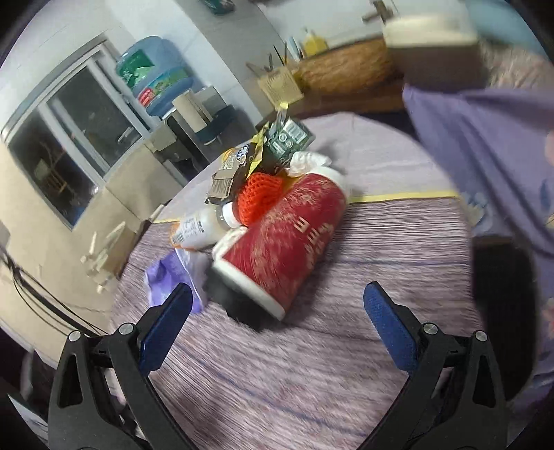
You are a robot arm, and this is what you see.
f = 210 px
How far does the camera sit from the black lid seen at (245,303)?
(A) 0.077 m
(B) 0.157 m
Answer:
B
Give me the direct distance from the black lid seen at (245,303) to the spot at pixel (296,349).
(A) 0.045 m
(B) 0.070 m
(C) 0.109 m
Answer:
B
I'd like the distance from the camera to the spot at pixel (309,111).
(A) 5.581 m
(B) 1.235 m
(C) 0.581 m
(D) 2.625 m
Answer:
C
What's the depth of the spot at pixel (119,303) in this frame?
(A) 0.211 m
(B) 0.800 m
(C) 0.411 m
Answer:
C
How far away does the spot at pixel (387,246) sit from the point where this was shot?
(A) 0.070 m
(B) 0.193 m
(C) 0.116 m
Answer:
B
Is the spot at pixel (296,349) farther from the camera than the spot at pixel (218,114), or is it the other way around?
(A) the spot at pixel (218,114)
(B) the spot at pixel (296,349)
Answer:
A
